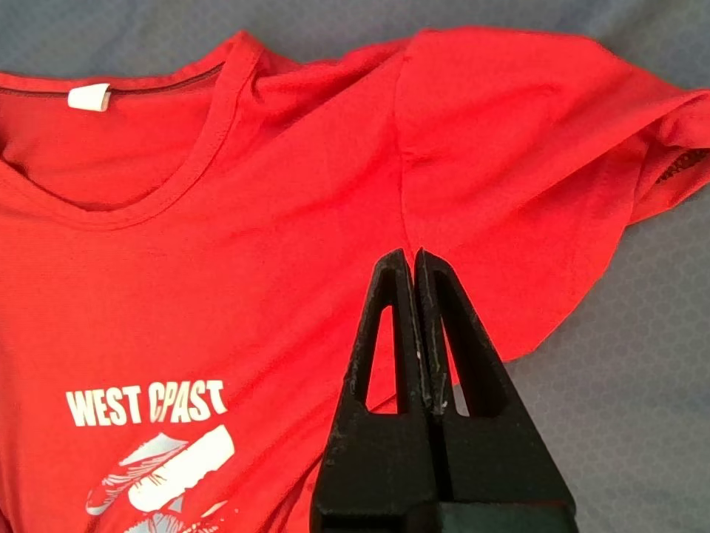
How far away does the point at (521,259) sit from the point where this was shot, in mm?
Approximately 241 mm
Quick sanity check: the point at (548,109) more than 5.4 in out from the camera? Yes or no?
Yes
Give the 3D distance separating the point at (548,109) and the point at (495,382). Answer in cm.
Approximately 18.8 cm
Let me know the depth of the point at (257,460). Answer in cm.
Approximately 30.7 cm
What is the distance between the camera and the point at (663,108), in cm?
Approximately 21.2 cm
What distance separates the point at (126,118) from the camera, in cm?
Approximately 30.1 cm
